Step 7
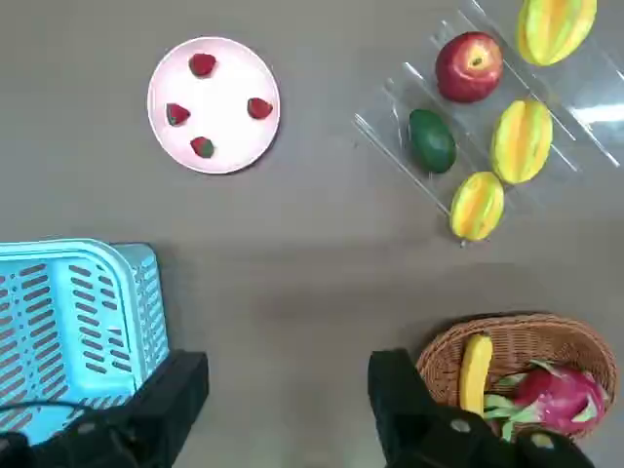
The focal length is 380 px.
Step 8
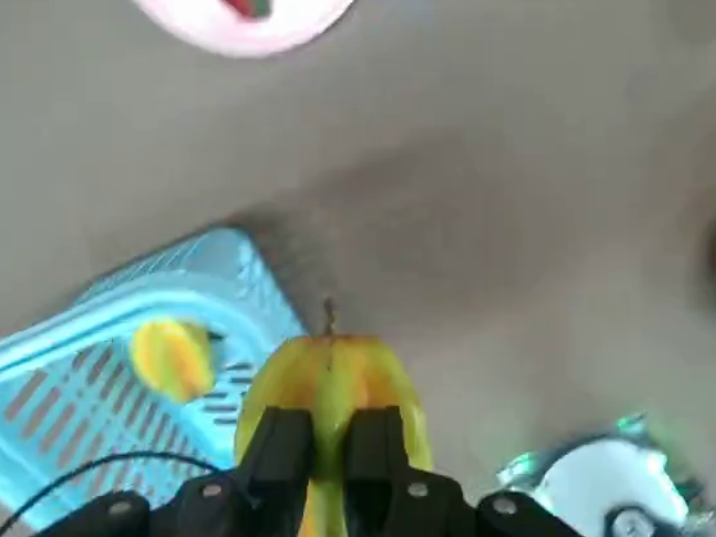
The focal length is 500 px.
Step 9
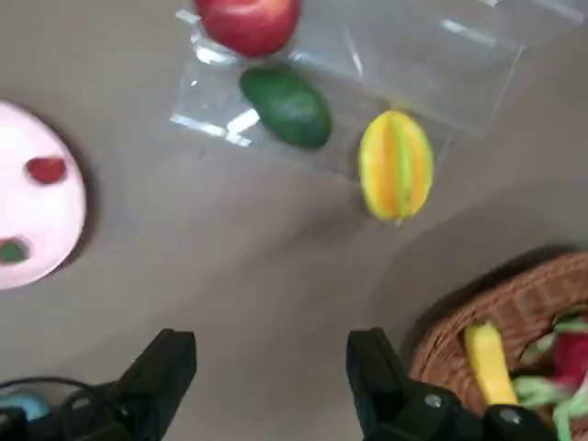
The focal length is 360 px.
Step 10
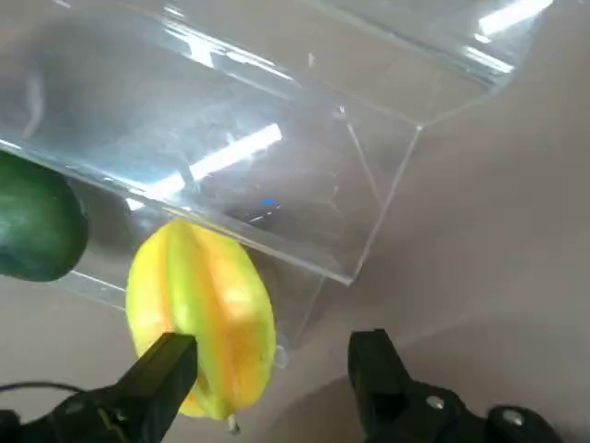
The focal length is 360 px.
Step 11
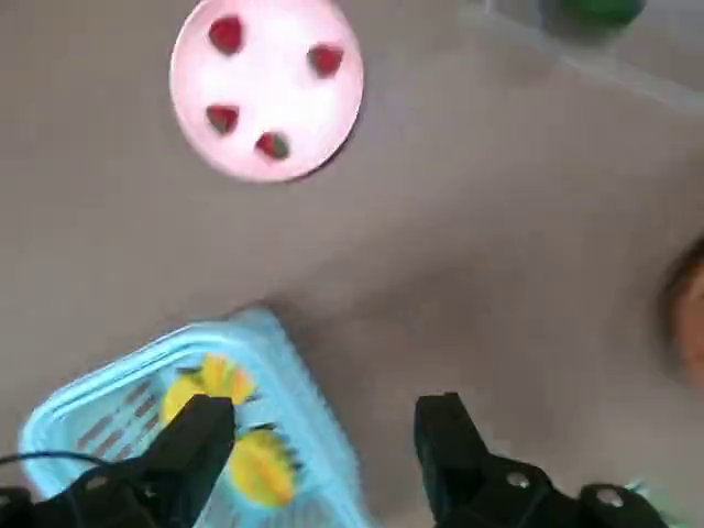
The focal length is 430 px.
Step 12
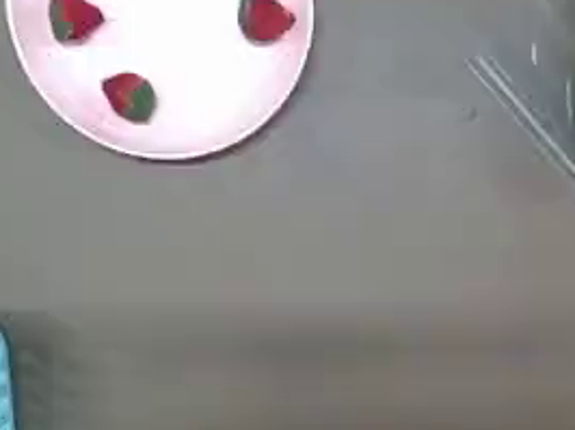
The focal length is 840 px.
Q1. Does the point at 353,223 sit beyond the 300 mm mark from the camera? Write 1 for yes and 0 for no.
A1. 1

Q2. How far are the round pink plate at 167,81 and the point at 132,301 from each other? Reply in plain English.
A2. The direct distance between the round pink plate at 167,81 and the point at 132,301 works out to 158 mm.

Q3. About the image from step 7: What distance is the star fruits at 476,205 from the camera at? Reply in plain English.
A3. The camera is separated from the star fruits at 476,205 by 540 mm.

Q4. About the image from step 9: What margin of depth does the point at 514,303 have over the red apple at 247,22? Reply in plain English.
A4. Relative to the camera, the point at 514,303 is deeper than the red apple at 247,22 by 231 mm.

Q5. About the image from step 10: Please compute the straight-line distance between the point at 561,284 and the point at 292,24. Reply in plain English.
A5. The estimated distance from the point at 292,24 to the point at 561,284 is 270 mm.

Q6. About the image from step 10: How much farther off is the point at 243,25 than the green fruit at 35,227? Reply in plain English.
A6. The distance from the camera to the point at 243,25 minus the distance to the green fruit at 35,227 comes out to 64 mm.

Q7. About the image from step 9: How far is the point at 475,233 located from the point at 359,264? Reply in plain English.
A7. The estimated distance from the point at 359,264 to the point at 475,233 is 150 mm.

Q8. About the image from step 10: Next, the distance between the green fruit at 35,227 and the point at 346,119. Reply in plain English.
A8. The estimated distance from the point at 346,119 to the green fruit at 35,227 is 190 mm.

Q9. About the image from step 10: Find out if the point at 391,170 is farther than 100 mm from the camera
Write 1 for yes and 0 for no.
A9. 1

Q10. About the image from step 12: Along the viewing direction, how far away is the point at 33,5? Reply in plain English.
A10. The estimated depth of the point at 33,5 from the camera is 597 mm.

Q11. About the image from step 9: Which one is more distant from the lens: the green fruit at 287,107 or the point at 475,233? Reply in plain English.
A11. Comparing how far the green fruit at 287,107 and the point at 475,233 are from the camera, the farther is the point at 475,233.

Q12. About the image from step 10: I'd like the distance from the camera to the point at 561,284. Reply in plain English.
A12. The depth of the point at 561,284 is 264 mm.

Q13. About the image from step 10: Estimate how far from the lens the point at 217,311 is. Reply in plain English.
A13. From where the picture was taken, the point at 217,311 is about 174 mm away.

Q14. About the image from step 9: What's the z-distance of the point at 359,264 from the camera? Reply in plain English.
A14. The distance from the camera to the point at 359,264 is 439 mm.

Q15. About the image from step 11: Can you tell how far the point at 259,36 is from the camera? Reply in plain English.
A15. The distance from the camera to the point at 259,36 is 443 mm.

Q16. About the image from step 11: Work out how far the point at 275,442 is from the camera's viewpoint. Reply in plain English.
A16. Measured from the camera, the point at 275,442 is 517 mm away.

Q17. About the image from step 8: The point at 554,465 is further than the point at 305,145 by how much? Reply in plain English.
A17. The additional distance from the camera to the point at 554,465, beyond the point at 305,145, is 206 mm.

